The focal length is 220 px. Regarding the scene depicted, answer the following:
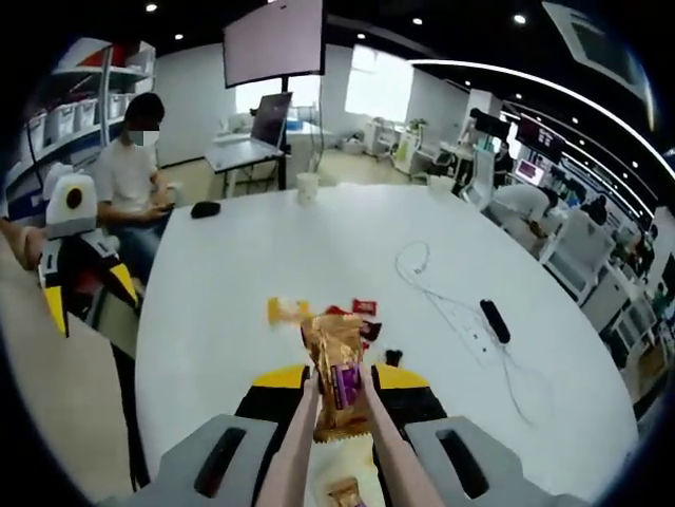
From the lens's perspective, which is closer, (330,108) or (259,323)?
(259,323)

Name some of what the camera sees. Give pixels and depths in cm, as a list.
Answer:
- table (243,285): 39.6 cm

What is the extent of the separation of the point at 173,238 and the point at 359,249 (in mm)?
498

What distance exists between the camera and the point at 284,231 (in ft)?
1.80

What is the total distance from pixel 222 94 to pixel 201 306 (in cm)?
455.2

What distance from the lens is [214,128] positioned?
3251mm

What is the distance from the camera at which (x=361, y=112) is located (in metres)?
4.23

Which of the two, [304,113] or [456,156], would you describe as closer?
[456,156]

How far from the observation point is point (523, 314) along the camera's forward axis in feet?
1.36

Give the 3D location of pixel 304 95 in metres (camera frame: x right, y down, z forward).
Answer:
(-0.753, -3.428, 3.647)

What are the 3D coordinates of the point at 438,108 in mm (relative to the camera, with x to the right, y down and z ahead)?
(2585, -4071, 4497)

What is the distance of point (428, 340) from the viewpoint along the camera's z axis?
0.35 meters

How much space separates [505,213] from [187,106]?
5145mm

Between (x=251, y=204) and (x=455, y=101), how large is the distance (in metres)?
6.66

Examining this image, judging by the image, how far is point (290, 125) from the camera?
6.803 ft

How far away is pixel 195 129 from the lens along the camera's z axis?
3108mm

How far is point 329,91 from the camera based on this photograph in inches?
147.39

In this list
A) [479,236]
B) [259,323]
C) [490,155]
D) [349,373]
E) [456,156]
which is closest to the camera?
[349,373]
